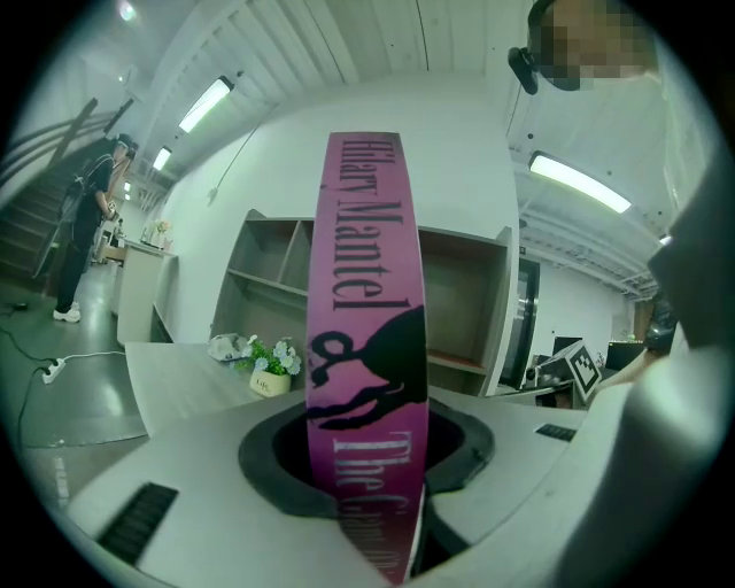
greater camera distance (the point at x=484, y=273, the point at x=404, y=433) = point at x=484, y=273
camera range gap the point at x=267, y=381 over the point at x=405, y=199 (cm) = 35
camera-to-point at x=515, y=385 distance (cm) = 237
distance from camera to the point at x=358, y=377 (cm) = 7
estimated 3D distance, the point at x=484, y=273 to the point at x=405, y=199 (cm) = 47
the point at x=513, y=348 camera distance (cm) = 250
